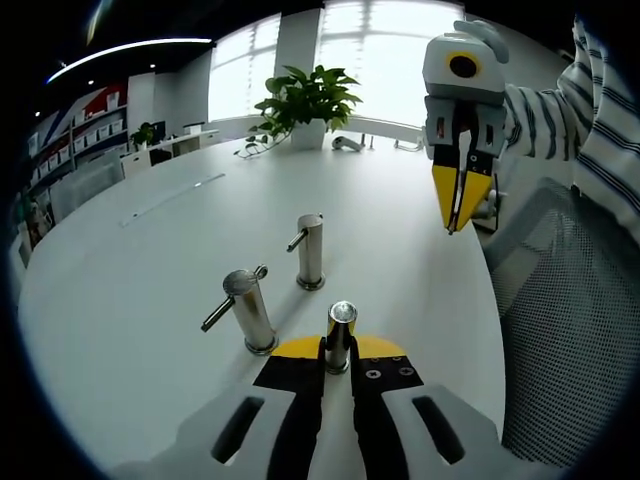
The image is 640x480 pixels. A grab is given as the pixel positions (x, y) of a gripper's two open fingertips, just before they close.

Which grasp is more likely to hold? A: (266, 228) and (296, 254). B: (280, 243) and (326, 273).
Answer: B

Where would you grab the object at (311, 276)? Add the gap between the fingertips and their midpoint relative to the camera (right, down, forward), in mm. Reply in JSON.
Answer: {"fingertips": [[288, 240], [325, 273]], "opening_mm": 53, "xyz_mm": [-23, 10, 172]}

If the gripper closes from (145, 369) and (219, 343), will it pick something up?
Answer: No

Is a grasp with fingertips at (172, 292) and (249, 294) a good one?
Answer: No

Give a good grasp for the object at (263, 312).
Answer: [[207, 309], [287, 345]]

